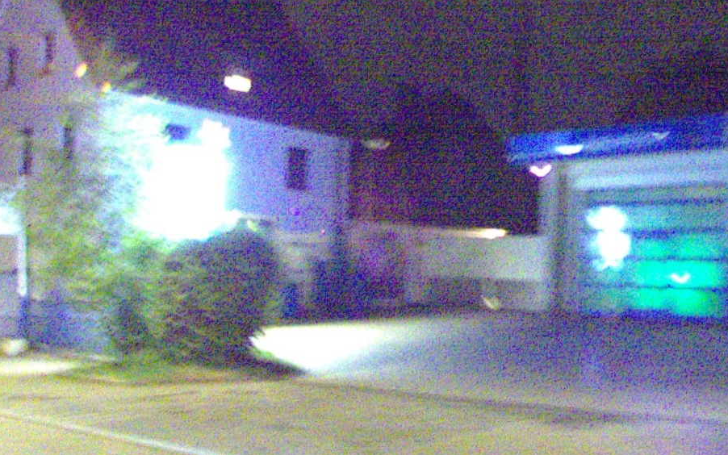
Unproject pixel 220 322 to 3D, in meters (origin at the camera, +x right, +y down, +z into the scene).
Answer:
(-2.39, 1.57, 13.70)

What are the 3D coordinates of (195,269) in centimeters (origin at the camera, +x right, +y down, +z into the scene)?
(-275, 70, 1353)

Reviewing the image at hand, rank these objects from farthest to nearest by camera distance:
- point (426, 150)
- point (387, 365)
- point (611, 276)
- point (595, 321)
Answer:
point (426, 150), point (611, 276), point (595, 321), point (387, 365)

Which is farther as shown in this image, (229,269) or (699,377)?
(229,269)

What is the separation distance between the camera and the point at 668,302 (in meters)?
18.4

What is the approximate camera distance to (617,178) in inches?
769

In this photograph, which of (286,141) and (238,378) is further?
(286,141)

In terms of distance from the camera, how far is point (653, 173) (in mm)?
18874

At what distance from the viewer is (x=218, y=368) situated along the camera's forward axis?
13.9 m

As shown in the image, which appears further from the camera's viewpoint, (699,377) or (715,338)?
(715,338)

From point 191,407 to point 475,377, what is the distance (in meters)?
4.30

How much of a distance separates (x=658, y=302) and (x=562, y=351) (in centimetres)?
584

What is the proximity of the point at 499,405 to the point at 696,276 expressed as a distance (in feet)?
33.5

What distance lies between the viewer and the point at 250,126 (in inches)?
1070

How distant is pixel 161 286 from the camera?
13.7 meters

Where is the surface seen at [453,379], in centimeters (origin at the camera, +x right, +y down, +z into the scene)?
(141, 231, 1240)

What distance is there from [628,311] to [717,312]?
2.16 metres

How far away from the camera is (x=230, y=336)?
13666 millimetres

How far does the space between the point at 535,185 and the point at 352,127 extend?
16.6 m

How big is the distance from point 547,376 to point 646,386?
1.59 m

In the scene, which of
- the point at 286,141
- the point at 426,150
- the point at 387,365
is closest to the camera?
the point at 387,365

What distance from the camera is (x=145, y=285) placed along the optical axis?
14522mm

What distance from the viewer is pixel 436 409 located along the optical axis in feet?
32.0
